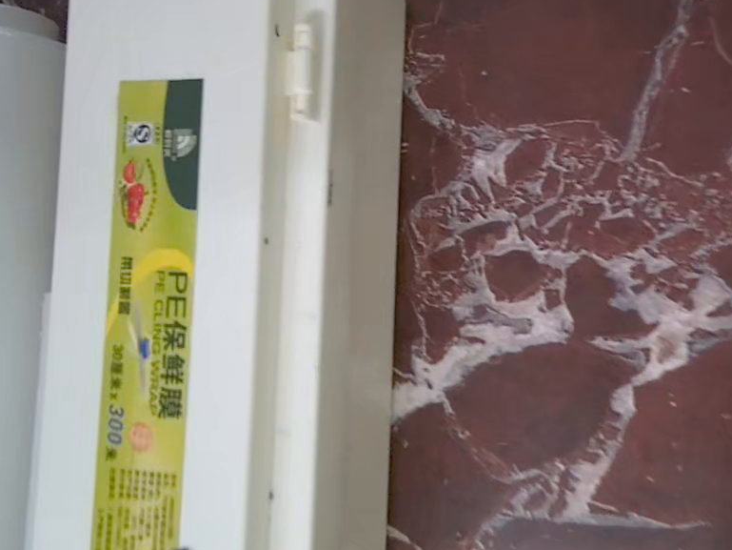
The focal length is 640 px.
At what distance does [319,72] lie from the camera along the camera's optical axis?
213 millimetres

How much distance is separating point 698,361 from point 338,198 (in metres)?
0.151

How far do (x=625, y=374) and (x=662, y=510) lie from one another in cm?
5.1

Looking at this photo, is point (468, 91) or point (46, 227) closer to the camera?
point (468, 91)

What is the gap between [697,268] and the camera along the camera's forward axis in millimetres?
236

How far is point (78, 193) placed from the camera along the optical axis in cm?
23.5

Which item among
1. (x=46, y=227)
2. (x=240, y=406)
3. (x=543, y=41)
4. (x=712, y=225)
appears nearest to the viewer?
(x=240, y=406)

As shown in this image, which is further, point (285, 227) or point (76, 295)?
point (76, 295)

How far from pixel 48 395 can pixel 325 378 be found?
0.088 metres

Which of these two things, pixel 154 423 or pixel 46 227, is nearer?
pixel 154 423

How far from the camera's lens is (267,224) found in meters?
0.210

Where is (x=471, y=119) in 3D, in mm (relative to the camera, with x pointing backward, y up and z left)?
(-274, 64, -47)

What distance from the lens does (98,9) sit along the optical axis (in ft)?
0.763

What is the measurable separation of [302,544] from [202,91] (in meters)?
0.135

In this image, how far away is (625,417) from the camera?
248 mm

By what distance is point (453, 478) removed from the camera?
277mm

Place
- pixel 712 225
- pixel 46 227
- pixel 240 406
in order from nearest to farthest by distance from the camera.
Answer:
pixel 240 406 < pixel 712 225 < pixel 46 227

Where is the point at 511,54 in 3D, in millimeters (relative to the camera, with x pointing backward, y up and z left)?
(-267, 90, -64)

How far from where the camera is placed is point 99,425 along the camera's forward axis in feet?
0.754

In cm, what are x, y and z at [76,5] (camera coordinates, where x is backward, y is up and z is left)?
(-23.6, 8.5, 9.3)

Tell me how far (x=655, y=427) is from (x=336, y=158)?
157 millimetres

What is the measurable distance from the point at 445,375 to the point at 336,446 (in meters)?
0.069

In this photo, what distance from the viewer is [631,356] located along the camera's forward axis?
247 millimetres
